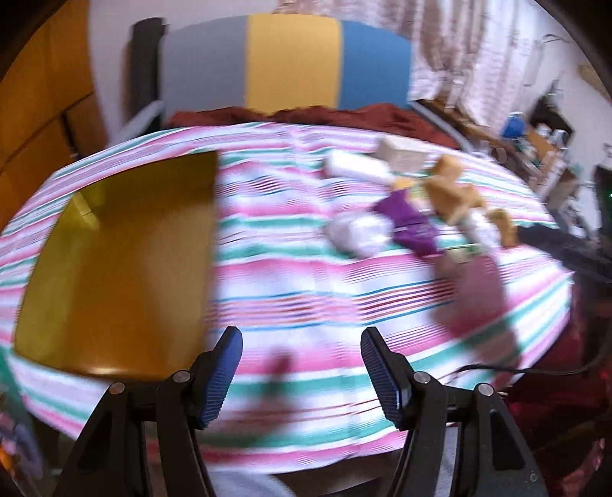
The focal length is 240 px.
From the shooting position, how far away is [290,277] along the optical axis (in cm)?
21.6

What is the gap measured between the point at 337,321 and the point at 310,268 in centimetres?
5.8

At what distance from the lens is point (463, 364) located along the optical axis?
0.176 metres

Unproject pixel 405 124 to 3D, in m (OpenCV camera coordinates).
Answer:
(0.341, -0.466, 0.611)

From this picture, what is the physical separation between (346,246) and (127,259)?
0.251 metres

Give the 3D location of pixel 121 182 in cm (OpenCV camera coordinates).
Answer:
(-26.3, -12.3, 25.5)

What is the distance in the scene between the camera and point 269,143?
14.61 inches

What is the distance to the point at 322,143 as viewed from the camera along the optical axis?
1.282ft

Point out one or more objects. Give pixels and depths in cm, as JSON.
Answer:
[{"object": "empty gold tin", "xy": [114, 268], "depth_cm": 21.2}, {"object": "white bar", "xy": [355, 168], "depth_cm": 31.5}, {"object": "cream box", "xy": [401, 153], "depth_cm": 33.1}, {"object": "purple packet", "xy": [409, 222], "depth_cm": 24.4}]

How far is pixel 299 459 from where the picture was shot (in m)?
0.133

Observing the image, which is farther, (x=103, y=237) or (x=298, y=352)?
(x=103, y=237)

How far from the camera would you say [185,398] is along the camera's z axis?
0.063 meters

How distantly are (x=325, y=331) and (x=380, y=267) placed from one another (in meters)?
0.094

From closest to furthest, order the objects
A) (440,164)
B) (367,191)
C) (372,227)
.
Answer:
(372,227) < (367,191) < (440,164)

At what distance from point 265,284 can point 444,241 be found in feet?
0.787

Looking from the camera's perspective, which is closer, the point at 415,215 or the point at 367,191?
the point at 415,215

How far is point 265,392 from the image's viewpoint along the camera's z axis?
0.518 ft

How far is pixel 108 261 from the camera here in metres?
0.215
